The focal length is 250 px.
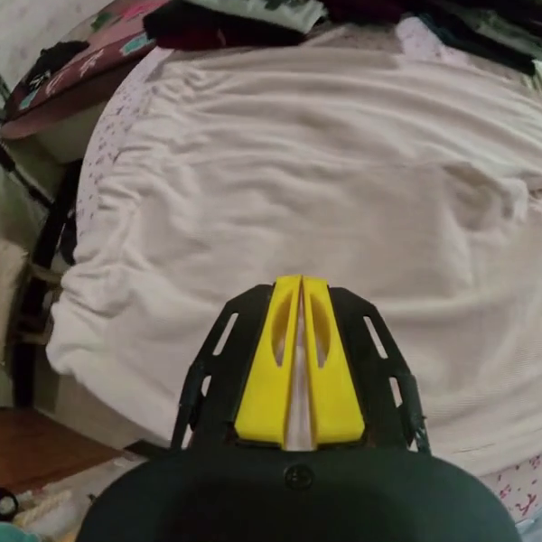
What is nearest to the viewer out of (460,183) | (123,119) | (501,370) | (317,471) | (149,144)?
(317,471)

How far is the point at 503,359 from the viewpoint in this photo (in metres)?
0.123

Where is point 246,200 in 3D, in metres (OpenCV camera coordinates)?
(-0.020, -0.054, 0.195)

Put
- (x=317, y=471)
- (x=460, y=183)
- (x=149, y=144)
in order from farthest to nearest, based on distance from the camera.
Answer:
(x=149, y=144) > (x=460, y=183) > (x=317, y=471)

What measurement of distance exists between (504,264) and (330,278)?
14.2 cm

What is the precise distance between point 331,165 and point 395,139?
0.072m

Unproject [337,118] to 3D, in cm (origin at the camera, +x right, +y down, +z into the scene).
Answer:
(6.0, -14.8, 21.6)

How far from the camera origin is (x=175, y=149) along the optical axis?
0.231m

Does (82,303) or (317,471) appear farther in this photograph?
(82,303)

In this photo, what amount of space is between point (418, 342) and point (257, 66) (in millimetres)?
344

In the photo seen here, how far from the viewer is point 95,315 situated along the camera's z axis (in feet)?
0.555

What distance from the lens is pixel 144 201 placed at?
0.662ft

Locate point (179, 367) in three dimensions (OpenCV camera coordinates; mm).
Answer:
(-62, 62, 156)

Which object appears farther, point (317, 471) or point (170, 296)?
point (170, 296)

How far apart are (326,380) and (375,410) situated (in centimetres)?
1.7

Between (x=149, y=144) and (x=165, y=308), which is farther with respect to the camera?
(x=149, y=144)

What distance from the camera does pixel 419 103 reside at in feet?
0.698

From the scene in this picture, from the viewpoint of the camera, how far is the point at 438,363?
133mm

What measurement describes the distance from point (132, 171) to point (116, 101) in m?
0.219

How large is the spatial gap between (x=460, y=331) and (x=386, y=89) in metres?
0.261

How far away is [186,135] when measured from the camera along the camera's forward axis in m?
0.236

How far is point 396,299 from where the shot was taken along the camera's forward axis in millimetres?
156

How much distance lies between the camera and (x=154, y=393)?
0.151 meters
